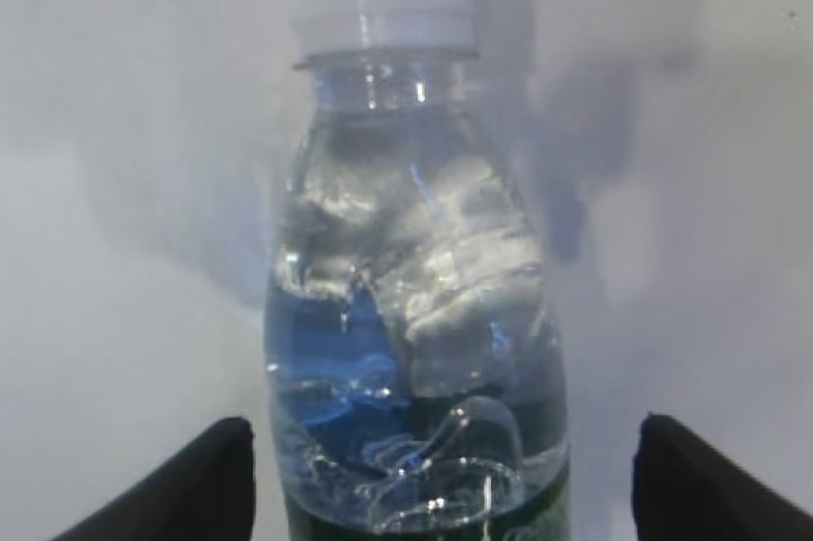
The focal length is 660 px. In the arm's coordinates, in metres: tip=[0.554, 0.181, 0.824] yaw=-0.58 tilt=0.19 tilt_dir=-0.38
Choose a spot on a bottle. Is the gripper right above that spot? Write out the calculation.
Bottle: at (420, 419)
Spot straight below the gripper: (446, 464)
Error right in the picture ≈ -0.005 m
Error up in the picture ≈ 0.010 m
Picture right, in the arm's axes = (cos(yaw), sin(yaw)) = (cos(-0.58), sin(-0.58)) = (0.836, -0.548)
Picture up, in the arm's axes = (-sin(yaw), cos(yaw)) = (0.548, 0.836)
Move = error right * picture right + error up * picture up = -0.005 * (0.836, -0.548) + 0.010 * (0.548, 0.836) = (0.001, 0.011) m
Goal = tip + move = (0.554, 0.181) + (0.001, 0.011) = (0.555, 0.192) m
Distance to move = sqrt(0.001^2 + 0.011^2) = 0.011 m
Lined up (within 0.02 m)? 0.011 < 0.02, so yes
